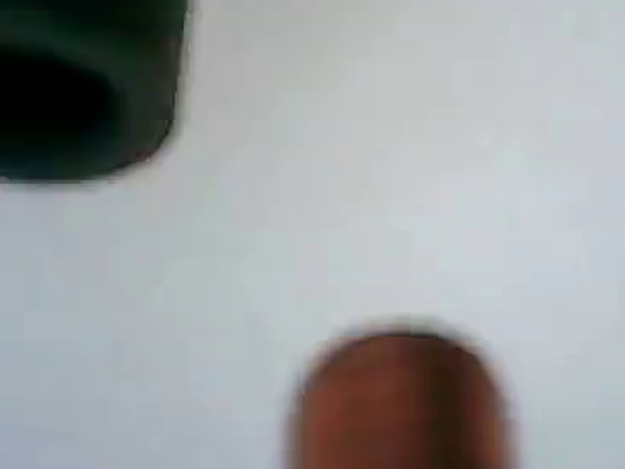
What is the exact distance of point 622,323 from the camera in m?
0.235

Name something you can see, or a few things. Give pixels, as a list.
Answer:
- dark sleeve [21, 57]

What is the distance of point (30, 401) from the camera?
226mm

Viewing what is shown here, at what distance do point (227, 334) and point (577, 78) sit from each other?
14.7 centimetres

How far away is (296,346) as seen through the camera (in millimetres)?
233

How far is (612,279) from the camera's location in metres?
0.240

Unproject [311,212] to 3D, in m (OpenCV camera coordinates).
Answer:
(0.000, -0.007, 0.248)

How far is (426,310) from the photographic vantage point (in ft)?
0.778

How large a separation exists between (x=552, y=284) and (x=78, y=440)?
5.68 inches

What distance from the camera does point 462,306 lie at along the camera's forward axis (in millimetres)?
237

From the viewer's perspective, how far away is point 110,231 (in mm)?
244

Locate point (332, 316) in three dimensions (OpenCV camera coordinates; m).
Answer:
(0.006, 0.024, 0.236)

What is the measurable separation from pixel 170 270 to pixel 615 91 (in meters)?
0.160

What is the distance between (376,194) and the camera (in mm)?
250

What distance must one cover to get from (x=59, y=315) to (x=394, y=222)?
0.341ft
